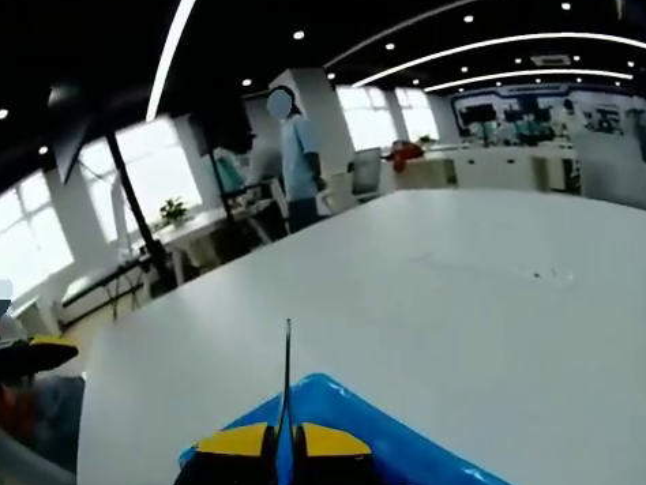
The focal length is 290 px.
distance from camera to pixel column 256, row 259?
0.711 m
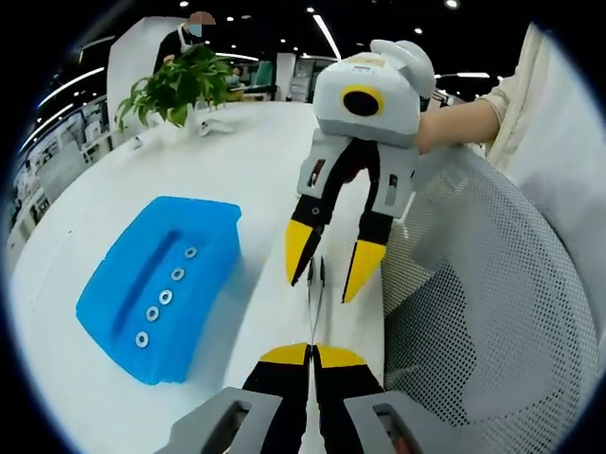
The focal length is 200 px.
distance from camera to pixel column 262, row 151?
0.417 m
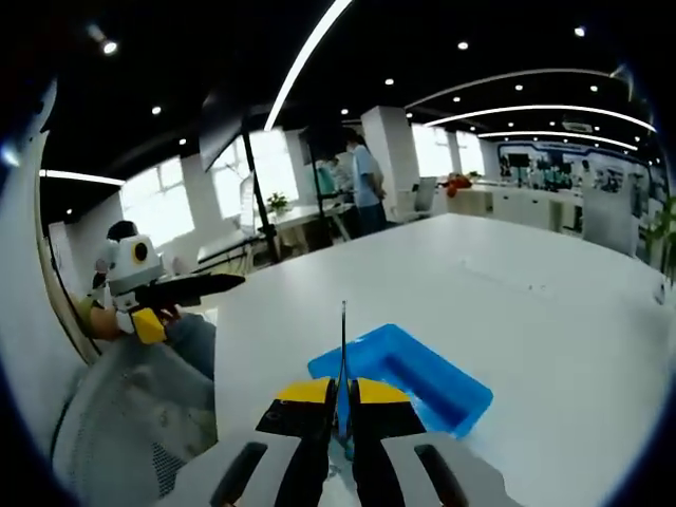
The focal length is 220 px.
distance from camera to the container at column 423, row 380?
0.228 m
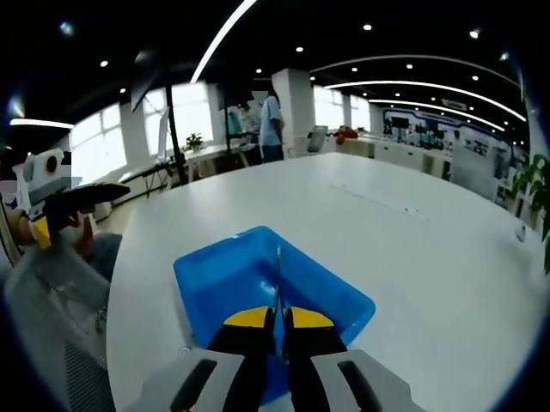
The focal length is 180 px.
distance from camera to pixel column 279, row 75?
3.101 m
